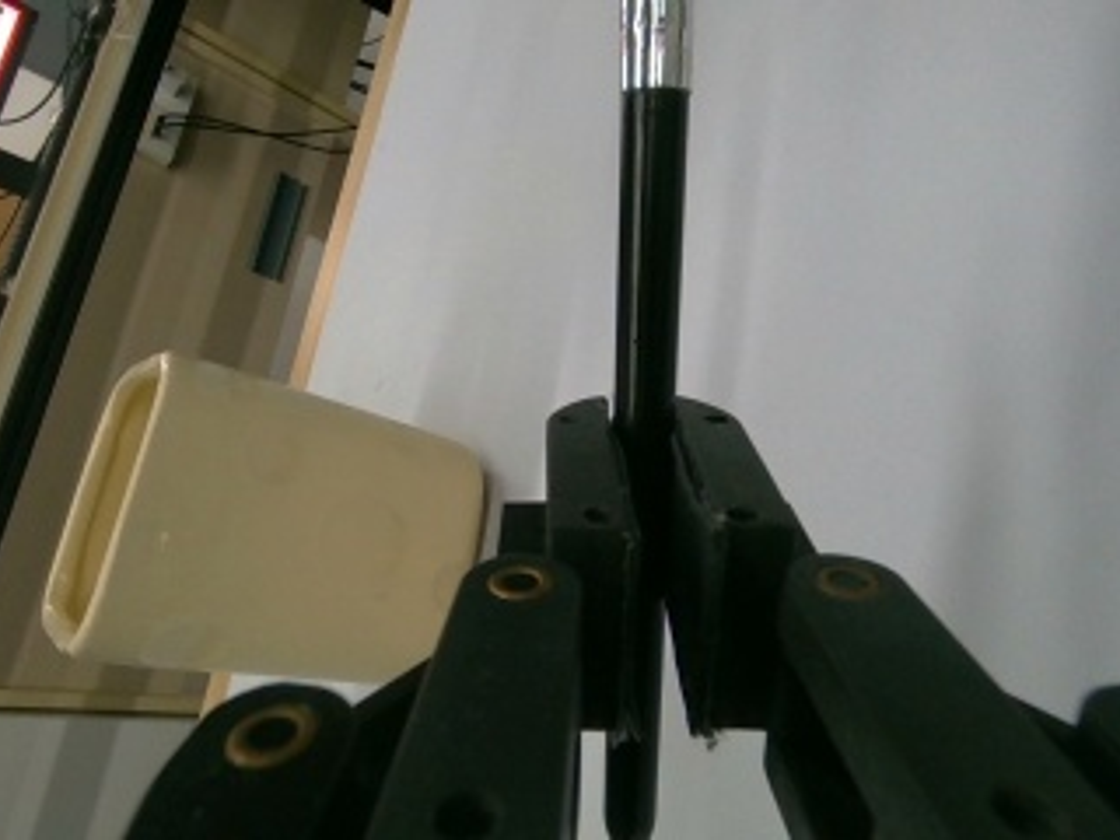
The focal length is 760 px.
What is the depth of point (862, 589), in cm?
7.1
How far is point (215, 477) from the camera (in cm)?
19.6
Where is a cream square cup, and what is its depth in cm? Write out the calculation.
Pixel: (271, 526)
Endpoints: (228, 670), (315, 397)
Size in pixels = √((315 - 228)² + (670 - 397)²) = 287 px
Actual size ≈ 7.8 cm
Distance from the camera = focal length × actual size / size in pixels = 760 × 7.8 / 287 = 20.7 cm
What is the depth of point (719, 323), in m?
0.203
